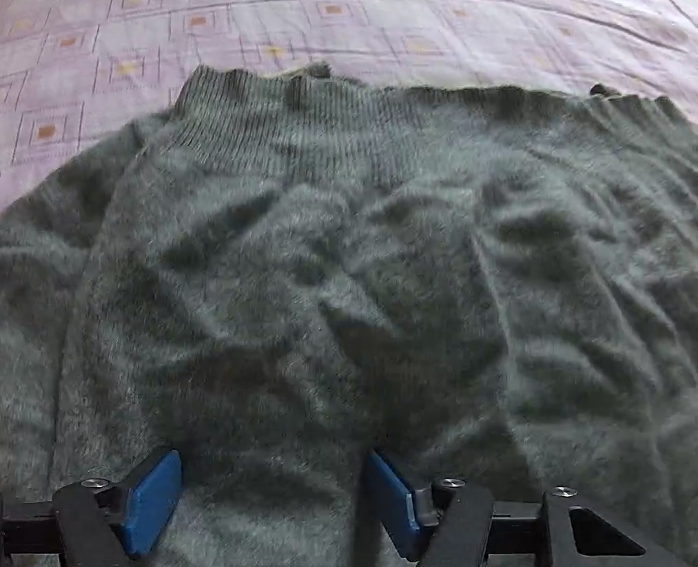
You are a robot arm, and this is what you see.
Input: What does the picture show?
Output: A grey knitted garment with a ribbed edge lies on a light patterned cloth, with a gripper's two blue-padded fingers in front.
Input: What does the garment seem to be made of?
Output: Soft knitted fabric
Input: How far from the camera would you say point (x=692, y=246) is in inches? No need to be exact. Format: JSON
Output: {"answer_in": 8}
Input: Camera distance of point (x=602, y=361) in inches? No need to be exact. Format: JSON
Output: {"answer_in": 7}
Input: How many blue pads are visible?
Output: There are two blue pads.
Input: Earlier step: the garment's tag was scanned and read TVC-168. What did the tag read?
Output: TVC-168
Input: Next: point (x=90, y=109) or point (x=324, y=284), which is closer to the camera? Format: JSON
Output: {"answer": "point (x=324, y=284)"}
Input: depth from camera for the dark grey knitted sweater at (x=349, y=266)
I need it in inches. No need to be exact. Format: JSON
Output: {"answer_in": 7}
